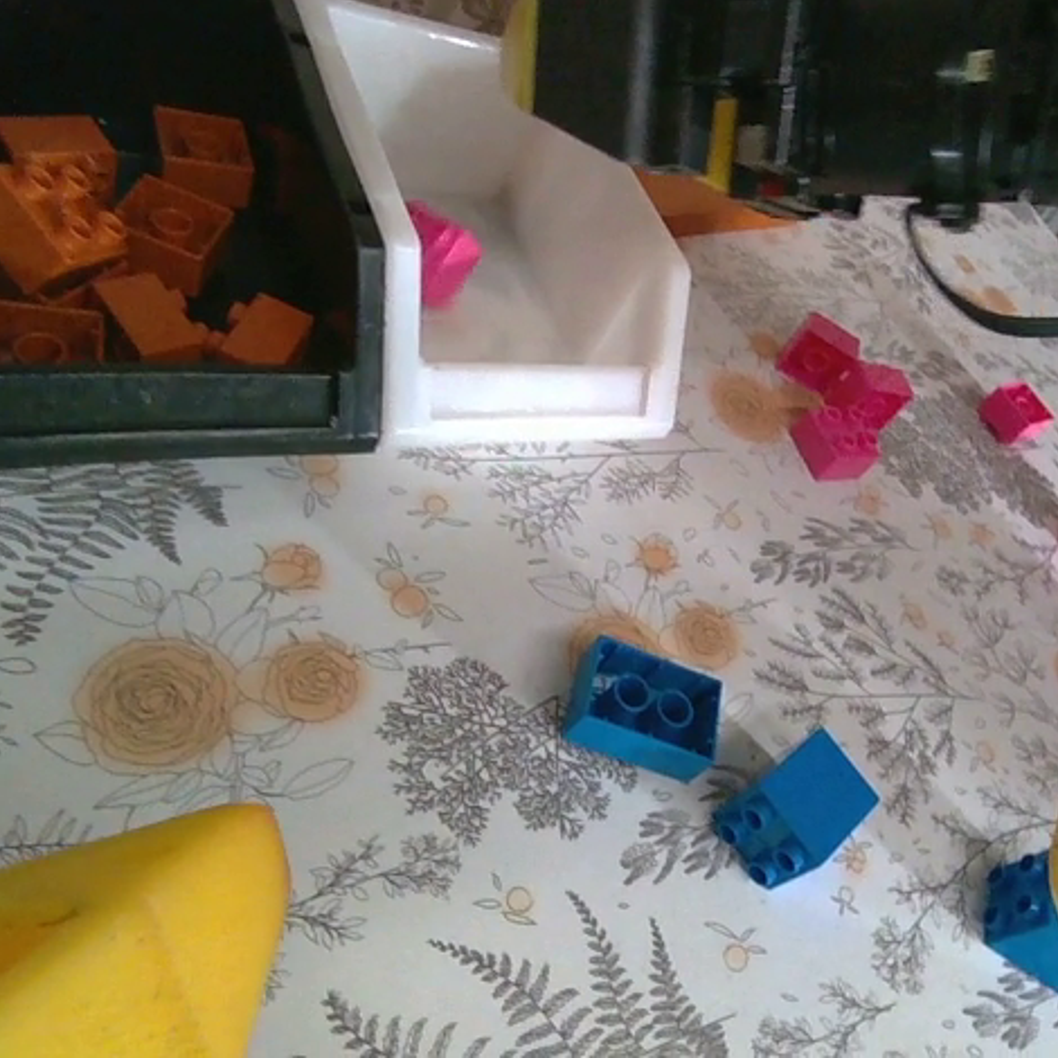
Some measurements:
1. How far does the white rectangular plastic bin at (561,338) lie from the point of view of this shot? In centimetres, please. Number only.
40.1
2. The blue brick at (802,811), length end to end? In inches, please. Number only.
1.9
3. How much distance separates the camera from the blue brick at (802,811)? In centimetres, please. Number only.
28.0
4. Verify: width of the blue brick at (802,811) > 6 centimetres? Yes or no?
No.
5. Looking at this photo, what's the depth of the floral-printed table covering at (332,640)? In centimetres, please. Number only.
27.5
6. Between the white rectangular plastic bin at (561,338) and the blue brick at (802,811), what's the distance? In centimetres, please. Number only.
23.1
